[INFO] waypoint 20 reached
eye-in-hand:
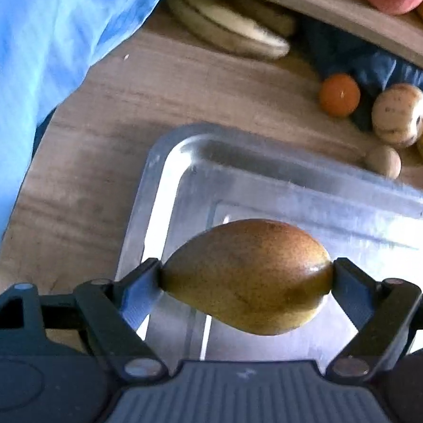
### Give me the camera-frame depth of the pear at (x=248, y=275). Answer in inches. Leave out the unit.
4.9

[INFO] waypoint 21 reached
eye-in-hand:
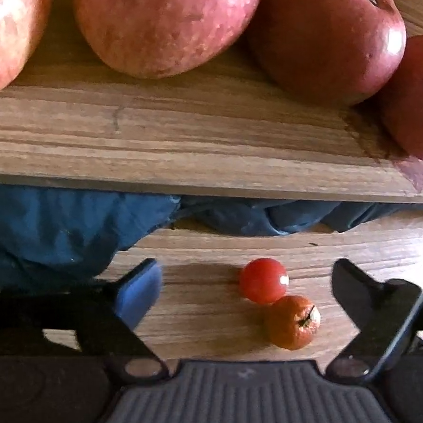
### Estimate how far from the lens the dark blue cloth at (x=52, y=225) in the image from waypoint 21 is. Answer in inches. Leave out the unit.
5.0

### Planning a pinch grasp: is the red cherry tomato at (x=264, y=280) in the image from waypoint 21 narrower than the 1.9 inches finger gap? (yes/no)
yes

